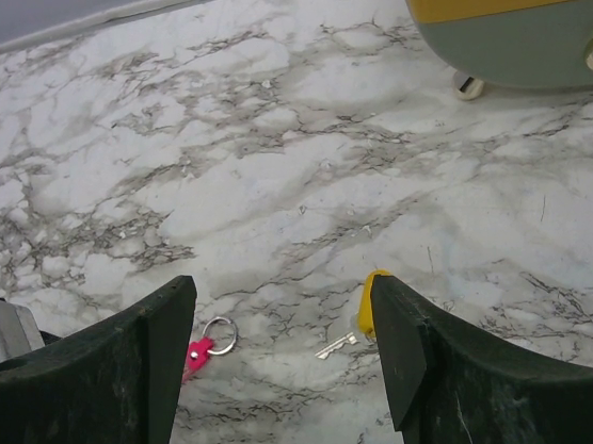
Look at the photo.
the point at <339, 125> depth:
37.2 centimeters
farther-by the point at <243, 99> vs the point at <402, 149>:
8.5 centimeters
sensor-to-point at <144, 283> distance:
37.6 centimeters
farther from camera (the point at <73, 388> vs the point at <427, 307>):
the point at <427, 307>
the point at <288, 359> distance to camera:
30.3 centimeters
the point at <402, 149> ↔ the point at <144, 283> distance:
25.2 centimeters
